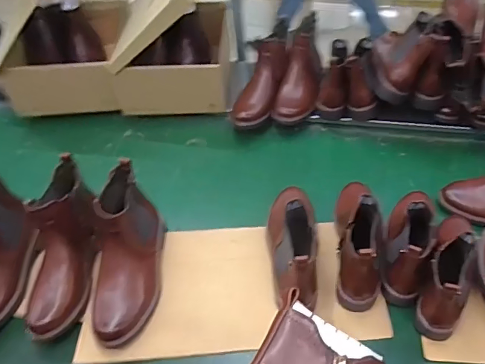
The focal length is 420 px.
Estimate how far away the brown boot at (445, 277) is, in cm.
70.6
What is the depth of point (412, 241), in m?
0.722
